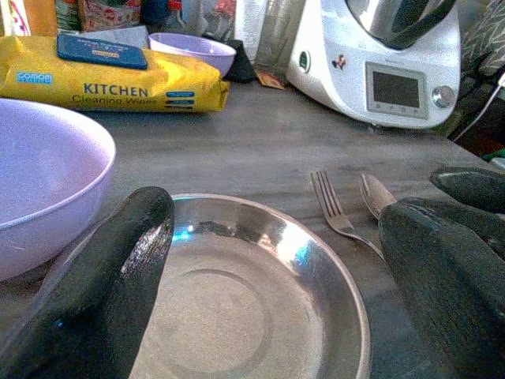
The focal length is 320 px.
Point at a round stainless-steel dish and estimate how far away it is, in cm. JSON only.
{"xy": [258, 300], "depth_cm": 20.8}
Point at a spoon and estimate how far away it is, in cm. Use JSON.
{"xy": [375, 195], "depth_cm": 32.3}
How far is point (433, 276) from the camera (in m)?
0.07
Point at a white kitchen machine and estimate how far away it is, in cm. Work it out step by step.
Pixel: (375, 59)
Opposite edges: (289, 64), (459, 64)
Size in pixels = 459 - 289 = 170 px
Real size ≈ 31.5 cm
Distance from the camera = focal length · real size / size in pixels = 320 · 31.5 / 170 = 59.3 cm
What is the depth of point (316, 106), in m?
0.60
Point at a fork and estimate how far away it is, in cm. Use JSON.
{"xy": [335, 217], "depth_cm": 30.1}
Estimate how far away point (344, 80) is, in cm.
51.7
